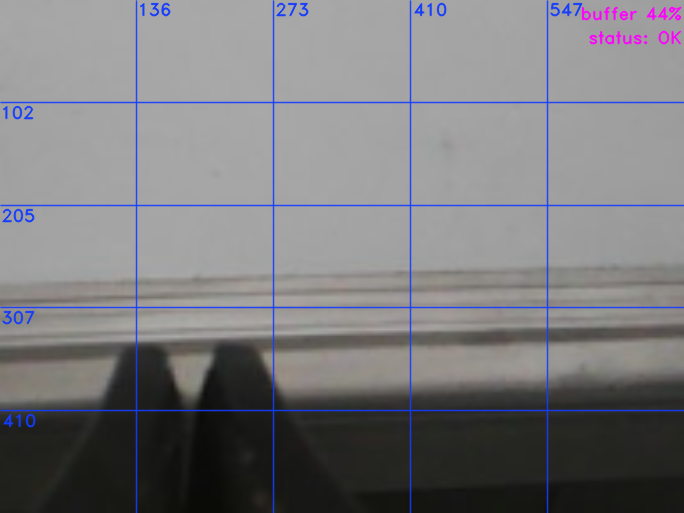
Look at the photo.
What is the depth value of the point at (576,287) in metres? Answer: approx. 0.201 m
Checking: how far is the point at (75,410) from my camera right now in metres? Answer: approx. 0.178 m
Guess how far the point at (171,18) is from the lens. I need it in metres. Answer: approx. 0.189 m
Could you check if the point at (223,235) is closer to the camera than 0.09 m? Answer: no
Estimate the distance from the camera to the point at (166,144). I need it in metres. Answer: approx. 0.188 m
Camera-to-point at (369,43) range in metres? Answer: approx. 0.196 m
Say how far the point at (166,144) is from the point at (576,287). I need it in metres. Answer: approx. 0.068 m
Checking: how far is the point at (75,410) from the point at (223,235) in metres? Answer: approx. 0.034 m
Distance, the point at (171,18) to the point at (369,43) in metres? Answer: approx. 0.032 m
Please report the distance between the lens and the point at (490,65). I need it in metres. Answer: approx. 0.201 m
